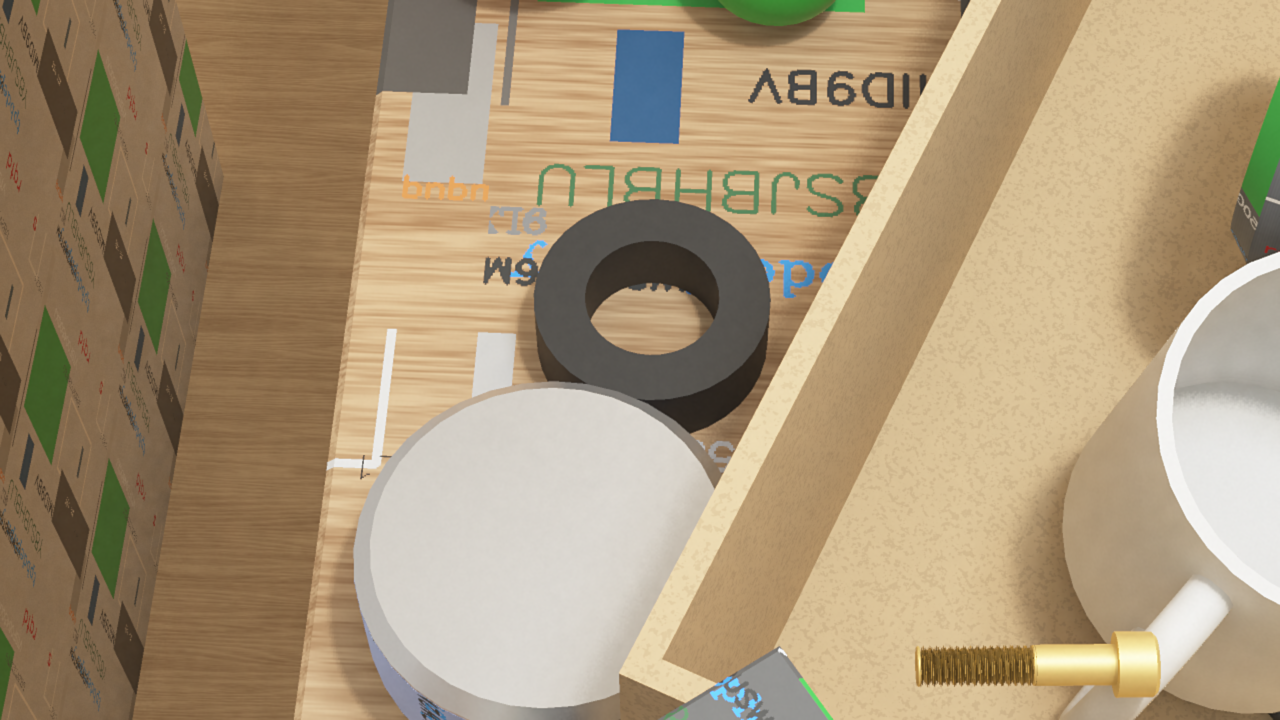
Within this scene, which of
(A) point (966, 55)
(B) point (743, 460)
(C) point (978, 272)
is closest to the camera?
(B) point (743, 460)

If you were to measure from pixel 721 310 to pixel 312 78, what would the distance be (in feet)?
3.900

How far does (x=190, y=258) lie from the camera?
157.2cm

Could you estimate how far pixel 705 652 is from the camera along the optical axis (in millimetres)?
451

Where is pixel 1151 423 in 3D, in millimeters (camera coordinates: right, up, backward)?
(100, -12, -467)

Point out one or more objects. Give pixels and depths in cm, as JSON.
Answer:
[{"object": "can", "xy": [524, 550], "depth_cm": 51.5}]

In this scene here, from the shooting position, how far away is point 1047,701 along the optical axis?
1.741 feet

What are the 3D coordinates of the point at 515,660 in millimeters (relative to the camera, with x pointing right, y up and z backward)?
(-26, -63, -502)

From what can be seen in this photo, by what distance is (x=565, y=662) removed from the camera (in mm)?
502

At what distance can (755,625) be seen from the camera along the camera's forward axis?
498mm

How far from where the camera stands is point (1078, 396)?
0.571 m

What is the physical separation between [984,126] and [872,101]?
0.296 ft

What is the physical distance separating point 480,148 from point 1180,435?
19.2cm

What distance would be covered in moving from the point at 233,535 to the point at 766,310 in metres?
1.010

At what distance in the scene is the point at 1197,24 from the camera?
62.8 centimetres

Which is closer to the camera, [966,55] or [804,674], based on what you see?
[966,55]

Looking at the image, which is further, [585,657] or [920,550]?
[920,550]

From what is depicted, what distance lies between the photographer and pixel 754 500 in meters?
0.436
